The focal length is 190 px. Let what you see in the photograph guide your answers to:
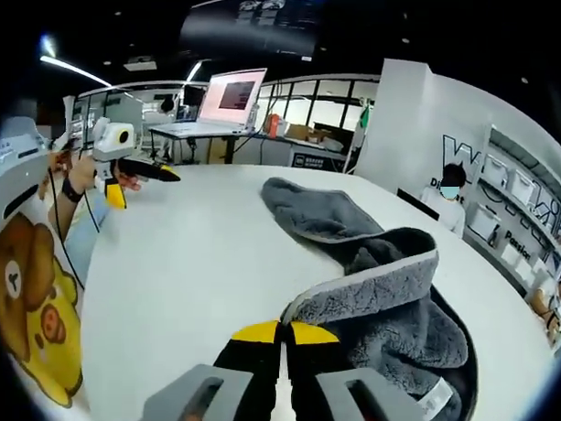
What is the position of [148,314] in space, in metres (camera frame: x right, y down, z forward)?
(-0.137, 0.102, 0.142)

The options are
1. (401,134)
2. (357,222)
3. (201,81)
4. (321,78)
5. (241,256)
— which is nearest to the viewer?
(241,256)

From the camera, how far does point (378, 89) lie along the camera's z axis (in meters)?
2.180

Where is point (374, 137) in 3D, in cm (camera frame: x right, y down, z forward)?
(131.1, -105.7, 235.7)

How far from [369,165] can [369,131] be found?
0.515 meters

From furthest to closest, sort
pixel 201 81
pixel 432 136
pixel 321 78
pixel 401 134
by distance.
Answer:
1. pixel 201 81
2. pixel 321 78
3. pixel 401 134
4. pixel 432 136

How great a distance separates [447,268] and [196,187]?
2.223 feet

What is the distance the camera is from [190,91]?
100.42 inches

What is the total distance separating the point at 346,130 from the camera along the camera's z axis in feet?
9.919

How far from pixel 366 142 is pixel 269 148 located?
1.438 m

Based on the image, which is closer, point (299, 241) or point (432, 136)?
point (299, 241)

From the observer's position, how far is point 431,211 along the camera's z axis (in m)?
0.810

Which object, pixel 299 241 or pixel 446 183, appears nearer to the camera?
pixel 299 241

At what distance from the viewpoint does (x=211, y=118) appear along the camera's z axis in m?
0.707

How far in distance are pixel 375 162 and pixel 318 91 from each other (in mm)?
2685

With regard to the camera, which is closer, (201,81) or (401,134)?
(401,134)

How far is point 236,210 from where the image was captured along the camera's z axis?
1.255 ft

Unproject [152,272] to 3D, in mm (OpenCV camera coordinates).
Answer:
(-160, 72, 193)

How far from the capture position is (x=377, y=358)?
0.131m

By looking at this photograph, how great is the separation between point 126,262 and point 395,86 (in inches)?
123.98

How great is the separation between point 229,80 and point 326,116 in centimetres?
371.9

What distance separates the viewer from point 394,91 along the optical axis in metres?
1.989

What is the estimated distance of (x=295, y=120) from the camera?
4581 mm
